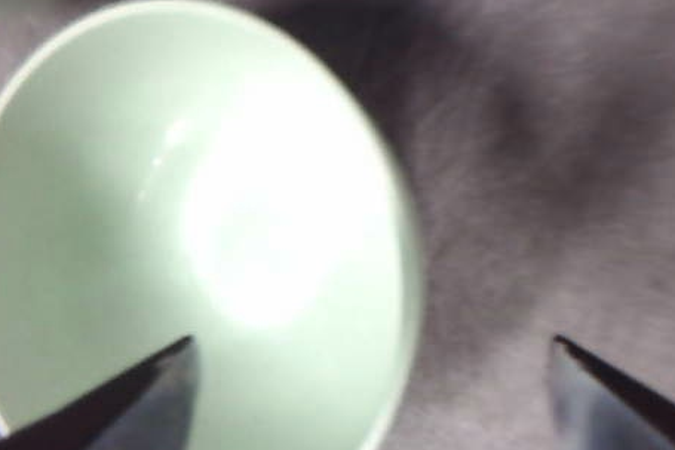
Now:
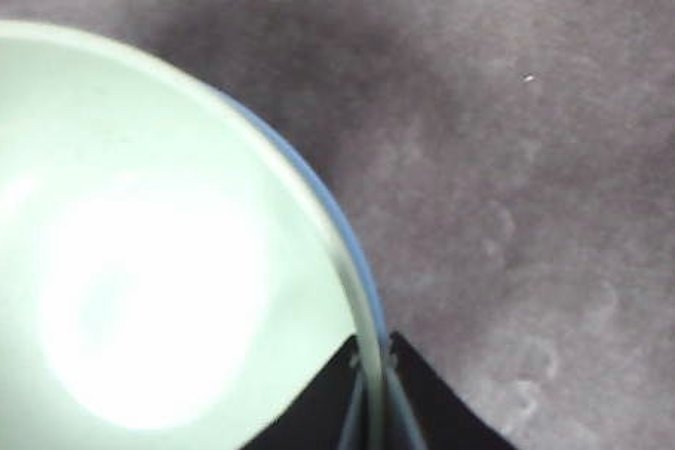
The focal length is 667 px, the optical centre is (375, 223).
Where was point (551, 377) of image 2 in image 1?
out of view
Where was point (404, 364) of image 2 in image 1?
on the gripper
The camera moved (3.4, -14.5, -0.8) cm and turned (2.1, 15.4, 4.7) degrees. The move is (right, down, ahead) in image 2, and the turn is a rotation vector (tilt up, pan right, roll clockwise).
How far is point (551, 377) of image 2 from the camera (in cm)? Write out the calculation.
Same point in image 1: out of view, so can't triangulate
Depth ≈ 18.1 cm
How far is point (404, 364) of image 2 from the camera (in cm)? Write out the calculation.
Same point in image 1: it moves with the camera, so can't triangulate
Depth ≈ 11.5 cm
